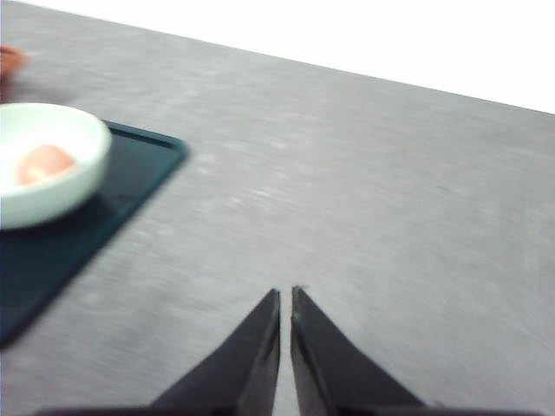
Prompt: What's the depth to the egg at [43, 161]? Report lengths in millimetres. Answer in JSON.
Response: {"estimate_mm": 311}

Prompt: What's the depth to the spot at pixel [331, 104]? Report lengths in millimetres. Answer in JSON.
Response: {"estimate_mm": 557}

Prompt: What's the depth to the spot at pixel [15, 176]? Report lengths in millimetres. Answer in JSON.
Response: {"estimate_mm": 337}

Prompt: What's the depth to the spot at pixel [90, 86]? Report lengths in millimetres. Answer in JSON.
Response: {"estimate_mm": 510}

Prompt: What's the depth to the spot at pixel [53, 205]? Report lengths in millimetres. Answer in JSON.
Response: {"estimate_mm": 282}

